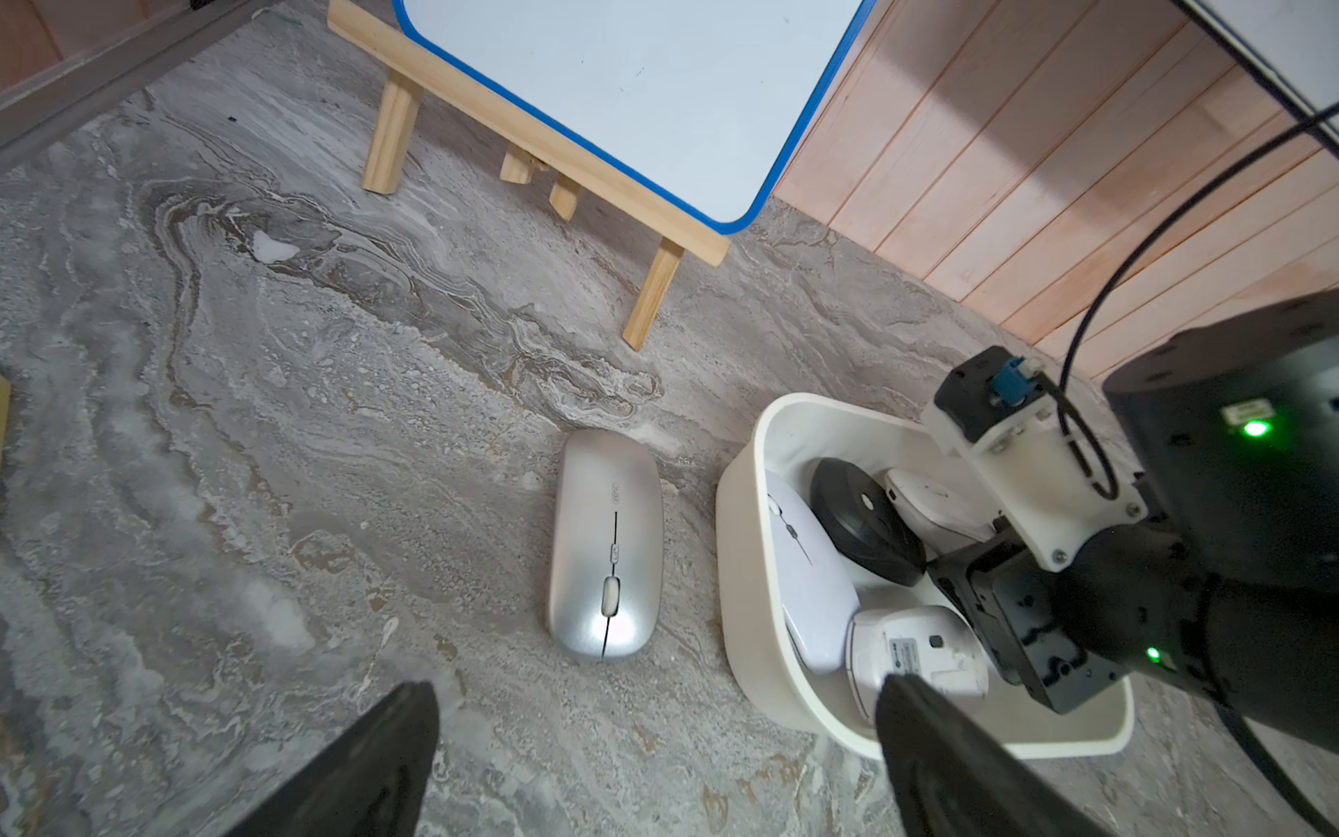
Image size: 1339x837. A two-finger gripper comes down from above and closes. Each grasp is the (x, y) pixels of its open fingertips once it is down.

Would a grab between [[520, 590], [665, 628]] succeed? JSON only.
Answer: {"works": true}

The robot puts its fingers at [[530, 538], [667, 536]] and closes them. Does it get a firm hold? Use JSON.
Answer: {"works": true}

